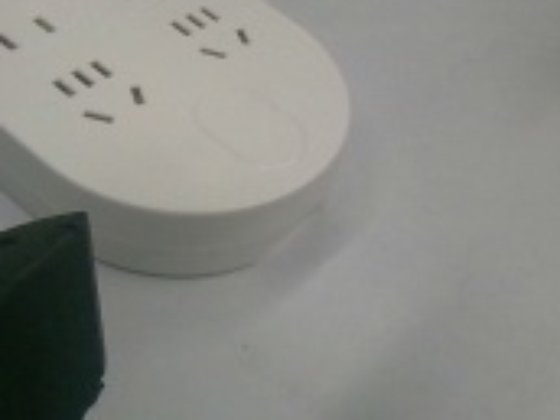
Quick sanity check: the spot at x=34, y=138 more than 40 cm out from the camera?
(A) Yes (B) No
(B) No
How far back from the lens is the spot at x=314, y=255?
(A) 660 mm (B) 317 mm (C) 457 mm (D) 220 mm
(D) 220 mm
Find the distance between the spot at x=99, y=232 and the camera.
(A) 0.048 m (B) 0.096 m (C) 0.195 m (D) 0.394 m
(C) 0.195 m
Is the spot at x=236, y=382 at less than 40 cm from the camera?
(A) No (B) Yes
(B) Yes
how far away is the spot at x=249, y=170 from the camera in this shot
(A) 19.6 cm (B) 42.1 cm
(A) 19.6 cm
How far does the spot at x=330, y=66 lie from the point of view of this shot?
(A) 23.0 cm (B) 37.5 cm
(A) 23.0 cm
